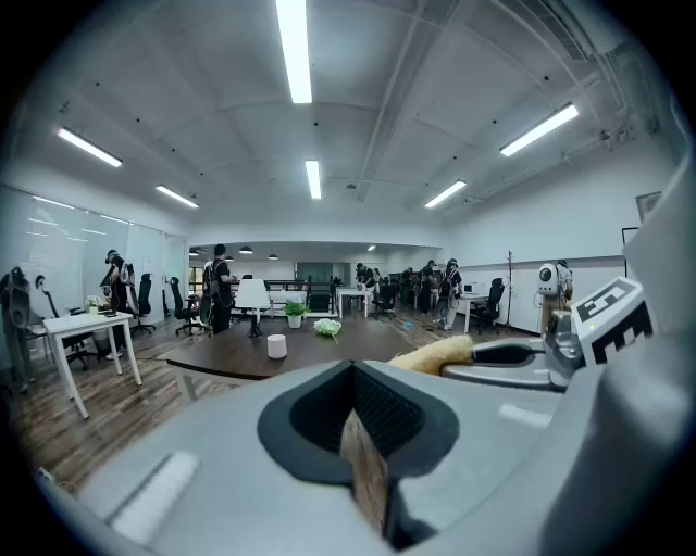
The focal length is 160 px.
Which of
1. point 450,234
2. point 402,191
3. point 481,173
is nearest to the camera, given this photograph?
point 481,173

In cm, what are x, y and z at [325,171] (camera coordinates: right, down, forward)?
(-52.6, -238.3, 319.3)

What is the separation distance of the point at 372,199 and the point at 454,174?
217.9cm

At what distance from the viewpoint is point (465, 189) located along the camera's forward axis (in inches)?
125.52

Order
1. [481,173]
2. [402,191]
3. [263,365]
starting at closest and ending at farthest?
[263,365]
[481,173]
[402,191]

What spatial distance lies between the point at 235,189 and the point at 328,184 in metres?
2.55

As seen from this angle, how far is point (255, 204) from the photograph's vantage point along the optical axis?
12.772 ft

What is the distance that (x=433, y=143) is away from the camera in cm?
216.0

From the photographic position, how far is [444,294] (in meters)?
3.09

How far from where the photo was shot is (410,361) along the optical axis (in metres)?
0.16

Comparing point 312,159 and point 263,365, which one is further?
point 312,159

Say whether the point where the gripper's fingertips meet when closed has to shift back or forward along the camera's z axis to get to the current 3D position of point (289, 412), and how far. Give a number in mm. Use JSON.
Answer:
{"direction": "back", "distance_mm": 62}

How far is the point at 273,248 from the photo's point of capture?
499.8 centimetres

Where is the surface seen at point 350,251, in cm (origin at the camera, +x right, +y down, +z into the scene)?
(3.0, -92.4, 529.3)

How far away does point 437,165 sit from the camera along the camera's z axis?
8.797 feet

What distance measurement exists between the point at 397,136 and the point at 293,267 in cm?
452.6

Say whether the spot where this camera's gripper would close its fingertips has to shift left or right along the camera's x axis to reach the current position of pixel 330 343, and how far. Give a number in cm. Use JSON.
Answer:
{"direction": "left", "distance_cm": 11.7}

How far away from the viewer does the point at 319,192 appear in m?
2.95

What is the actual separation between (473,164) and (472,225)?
1.64 m

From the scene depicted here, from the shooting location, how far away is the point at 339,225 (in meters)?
4.31

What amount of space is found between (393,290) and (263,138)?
4.38 metres

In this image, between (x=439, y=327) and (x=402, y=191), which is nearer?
(x=439, y=327)

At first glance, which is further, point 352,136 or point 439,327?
point 439,327

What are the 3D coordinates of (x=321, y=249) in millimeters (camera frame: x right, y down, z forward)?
(-907, -976, 5151)

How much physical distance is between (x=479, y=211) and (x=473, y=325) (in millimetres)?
2789

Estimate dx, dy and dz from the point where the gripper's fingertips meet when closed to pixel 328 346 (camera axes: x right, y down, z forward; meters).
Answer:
(-0.117, 0.300, 0.711)

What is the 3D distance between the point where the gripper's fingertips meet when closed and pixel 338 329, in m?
0.98
